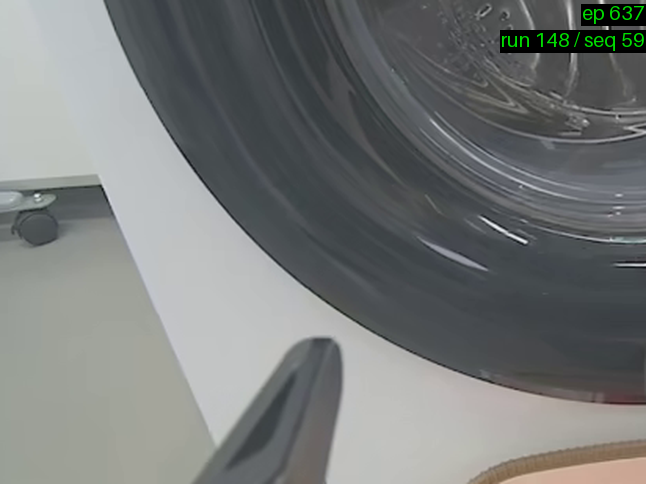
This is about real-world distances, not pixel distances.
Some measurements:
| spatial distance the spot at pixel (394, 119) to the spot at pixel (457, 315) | 11 centimeters |
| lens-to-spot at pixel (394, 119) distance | 42 centimeters |
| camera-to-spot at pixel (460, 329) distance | 42 centimeters |
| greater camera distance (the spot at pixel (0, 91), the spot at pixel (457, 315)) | the spot at pixel (0, 91) |
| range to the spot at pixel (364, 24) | 40 centimeters |
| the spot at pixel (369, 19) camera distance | 40 centimeters |
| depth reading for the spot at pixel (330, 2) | 39 centimeters |
